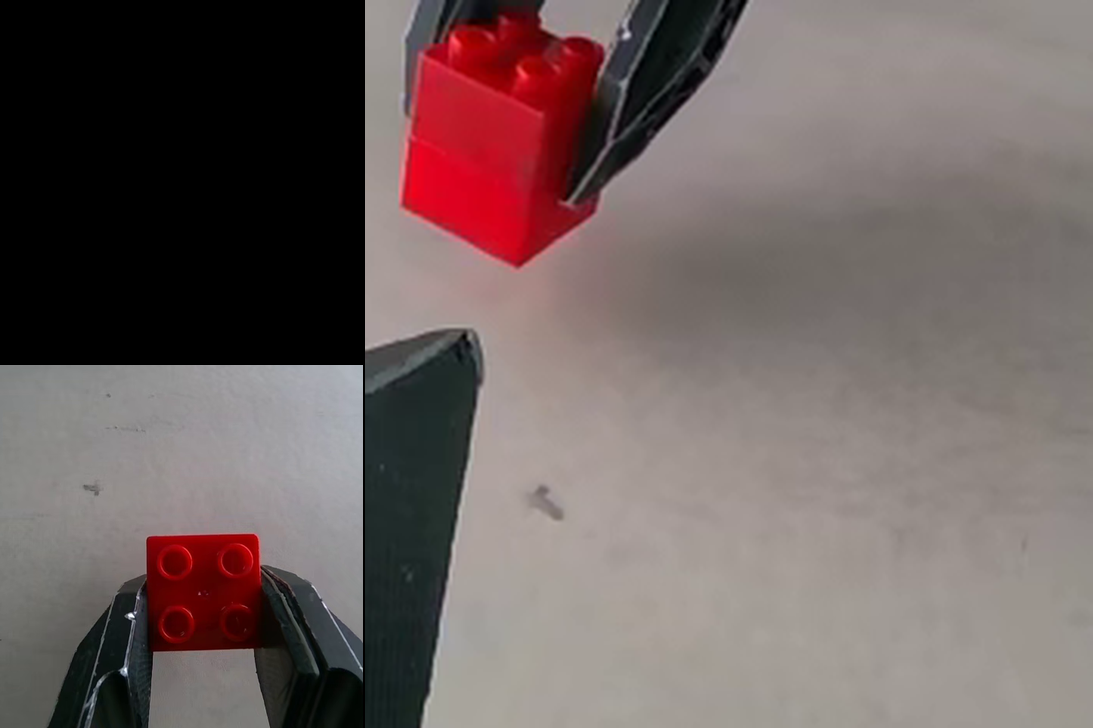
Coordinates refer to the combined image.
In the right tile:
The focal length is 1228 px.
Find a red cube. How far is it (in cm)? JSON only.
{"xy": [505, 137], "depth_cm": 24.8}
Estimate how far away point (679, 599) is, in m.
0.22
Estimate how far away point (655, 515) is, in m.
0.23
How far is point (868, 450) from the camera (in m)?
0.25
